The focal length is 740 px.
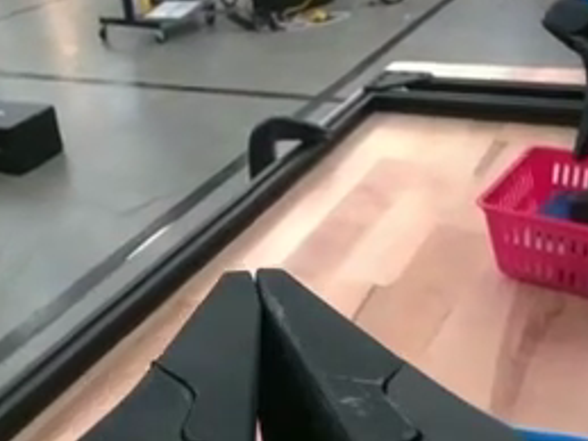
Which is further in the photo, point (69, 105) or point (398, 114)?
point (69, 105)

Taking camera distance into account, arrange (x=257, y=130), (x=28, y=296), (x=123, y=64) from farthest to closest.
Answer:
(x=123, y=64) → (x=28, y=296) → (x=257, y=130)

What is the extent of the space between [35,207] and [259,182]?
6.919 feet

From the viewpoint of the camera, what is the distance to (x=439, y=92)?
2.712 ft

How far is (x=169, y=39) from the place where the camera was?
14.334 ft

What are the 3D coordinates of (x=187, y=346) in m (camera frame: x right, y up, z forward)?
(-0.012, -0.013, 0.079)

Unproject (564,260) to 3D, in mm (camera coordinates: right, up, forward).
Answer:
(167, -24, 494)

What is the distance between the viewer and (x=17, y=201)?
263.3cm

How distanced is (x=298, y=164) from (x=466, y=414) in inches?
24.77

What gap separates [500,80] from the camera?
32.97 inches

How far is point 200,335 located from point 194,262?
484mm

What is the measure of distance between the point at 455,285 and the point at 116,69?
12.143ft

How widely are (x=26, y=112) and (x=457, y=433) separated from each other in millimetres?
3090

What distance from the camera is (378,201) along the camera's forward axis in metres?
0.642

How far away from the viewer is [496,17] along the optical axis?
13.200ft

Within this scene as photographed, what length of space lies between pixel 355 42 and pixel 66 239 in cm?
215.1

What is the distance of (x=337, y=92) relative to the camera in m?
3.293

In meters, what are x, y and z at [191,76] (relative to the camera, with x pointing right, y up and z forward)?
(-0.531, 0.742, 3.706)

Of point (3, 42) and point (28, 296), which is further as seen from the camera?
point (3, 42)

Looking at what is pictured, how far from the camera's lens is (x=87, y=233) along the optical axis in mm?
2381

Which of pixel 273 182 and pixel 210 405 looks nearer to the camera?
pixel 210 405

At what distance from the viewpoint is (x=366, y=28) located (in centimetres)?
410.7

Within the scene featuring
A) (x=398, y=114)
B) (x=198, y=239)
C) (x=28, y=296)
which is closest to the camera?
(x=198, y=239)
